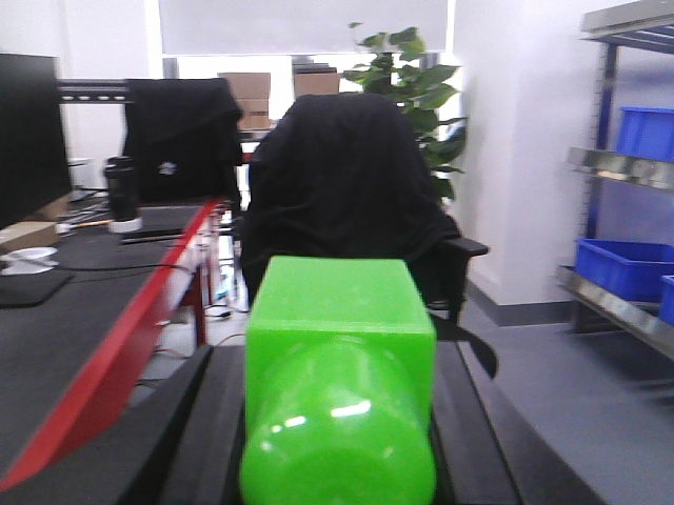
The spot at pixel (542, 244) is how far from the camera (meters)? No need to be exact.

About 2.8 m from the camera.

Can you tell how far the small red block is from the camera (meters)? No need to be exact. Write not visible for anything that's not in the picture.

not visible

please estimate depth for the bright green block
(Unit: meters) No need to be exact. Write not visible for anything that's not in the picture.

0.1 m, roughly.

